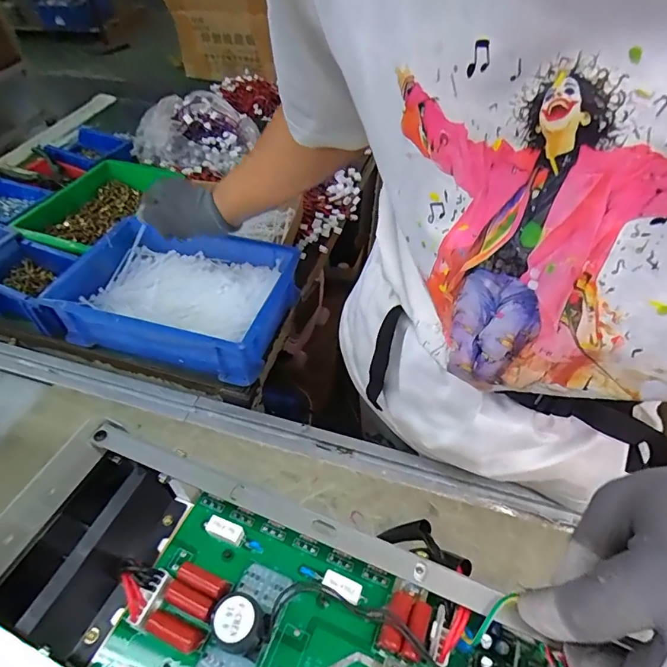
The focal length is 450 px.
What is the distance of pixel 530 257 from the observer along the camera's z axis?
0.237 meters

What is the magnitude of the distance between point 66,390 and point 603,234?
2.020 feet

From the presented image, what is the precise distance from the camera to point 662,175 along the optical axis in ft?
0.615

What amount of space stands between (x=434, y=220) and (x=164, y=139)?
84.3cm

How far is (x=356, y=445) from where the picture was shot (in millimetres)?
543

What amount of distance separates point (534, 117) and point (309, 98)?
231 millimetres

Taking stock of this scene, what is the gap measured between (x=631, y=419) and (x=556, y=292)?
0.828ft

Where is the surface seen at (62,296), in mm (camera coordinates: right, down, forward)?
(-361, -49, 595)

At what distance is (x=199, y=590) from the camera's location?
9.73 inches

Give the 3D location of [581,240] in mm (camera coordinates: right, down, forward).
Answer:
(121, -45, 218)

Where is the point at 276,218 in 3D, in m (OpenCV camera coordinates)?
(-0.098, -0.199, 0.774)

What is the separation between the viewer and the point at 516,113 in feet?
0.707

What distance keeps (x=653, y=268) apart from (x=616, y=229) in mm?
27

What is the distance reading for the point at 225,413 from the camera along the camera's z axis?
57.2cm

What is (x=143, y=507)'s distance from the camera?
0.290m

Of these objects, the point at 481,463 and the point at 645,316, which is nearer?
the point at 645,316

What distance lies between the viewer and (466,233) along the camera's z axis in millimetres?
261

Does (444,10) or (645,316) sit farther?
(645,316)

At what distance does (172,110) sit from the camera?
979 millimetres

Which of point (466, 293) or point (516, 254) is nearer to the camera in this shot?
point (516, 254)

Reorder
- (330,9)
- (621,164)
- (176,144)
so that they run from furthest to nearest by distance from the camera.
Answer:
(176,144)
(330,9)
(621,164)

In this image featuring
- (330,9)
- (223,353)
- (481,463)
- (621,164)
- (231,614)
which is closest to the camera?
(621,164)

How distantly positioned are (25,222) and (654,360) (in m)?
0.830
